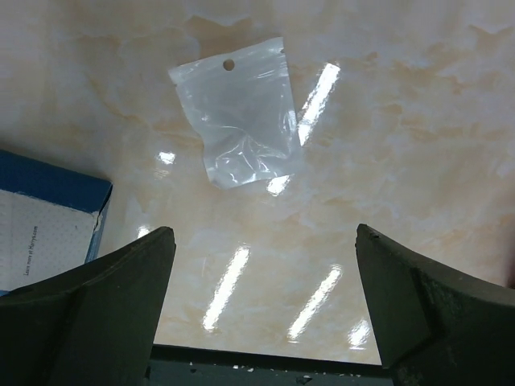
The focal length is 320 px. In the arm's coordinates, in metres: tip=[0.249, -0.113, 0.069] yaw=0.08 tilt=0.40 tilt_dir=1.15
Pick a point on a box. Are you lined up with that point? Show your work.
Box: at (52, 205)
Where the gripper would land: (245, 179)
Offset right in the image ≈ -0.099 m
Offset up in the image ≈ 0.012 m (as if seen from straight overhead; perspective puts the point's pixel below the landing spot)
Image right, in the arm's axes = (cos(yaw), sin(yaw)) = (cos(0.08), sin(0.08)) = (0.997, 0.080)
Image up, in the arm's axes = (-sin(yaw), cos(yaw)) = (-0.080, 0.997)
Move = offset right × image right + offset up × image up = -0.099 × (0.997, 0.080) + 0.012 × (-0.080, 0.997) = (-0.100, 0.004) m
Target = tip + move = (0.249, -0.113) + (-0.100, 0.004) = (0.149, -0.109) m
Distance to move = √((-0.100)² + 0.004²) = 0.100 m
Lined up (within 0.02 m)? 0.100 ≥ 0.02, so no
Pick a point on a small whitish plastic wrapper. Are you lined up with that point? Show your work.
Small whitish plastic wrapper: at (235, 94)
Where the gripper would land: (245, 179)
Offset right in the image ≈ -0.005 m
Offset up in the image ≈ 0.053 m
Image right, in the arm's axes = (cos(yaw), sin(yaw)) = (cos(0.08), sin(0.08)) = (0.997, 0.080)
Image up, in the arm's axes = (-sin(yaw), cos(yaw)) = (-0.080, 0.997)
Move = offset right × image right + offset up × image up = -0.005 × (0.997, 0.080) + 0.053 × (-0.080, 0.997) = (-0.009, 0.052) m
Target = tip + move = (0.249, -0.113) + (-0.009, 0.052) = (0.240, -0.061) m
Distance to move = √((-0.009)² + 0.052²) = 0.053 m
Lined up (within 0.02 m)? 0.053 ≥ 0.02, so no
